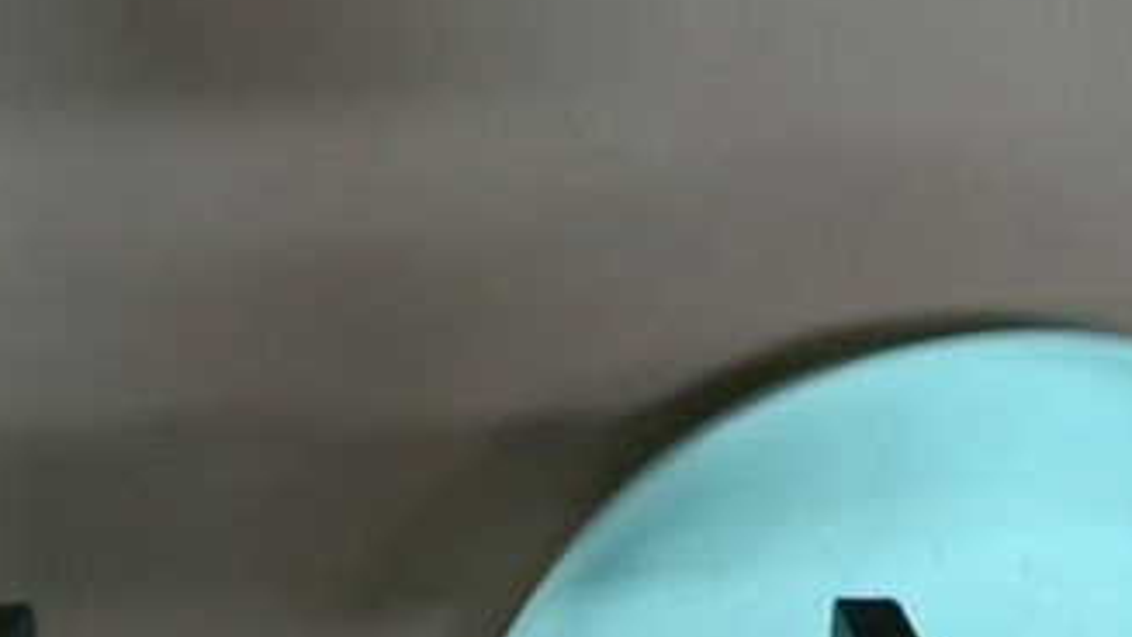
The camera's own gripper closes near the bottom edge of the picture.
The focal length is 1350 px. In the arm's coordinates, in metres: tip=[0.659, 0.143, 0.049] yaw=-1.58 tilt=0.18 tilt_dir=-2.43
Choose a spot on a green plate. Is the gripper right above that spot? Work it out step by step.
Green plate: pixel (957, 631)
Where the gripper would land: (413, 419)
Gap right in the image: about 0.097 m
Gap up in the image: about -0.048 m
Image right, in the arm's axes = (cos(yaw), sin(yaw)) = (cos(-1.58), sin(-1.58)) = (-0.009, -1.000)
Image up, in the arm's axes = (-sin(yaw), cos(yaw)) = (1.000, -0.009)
Move = gap right * image right + gap up * image up = 0.097 * (-0.009, -1.000) + (-0.048) * (1.000, -0.009) = (-0.049, -0.097) m
Target = tip + move = (0.659, 0.143) + (-0.049, -0.097) = (0.610, 0.046) m
Length of the move = sqrt((-0.049)^2 + (-0.097)^2) = 0.109 m
Lined up (within 0.02 m)? 0.109 >= 0.02, so no
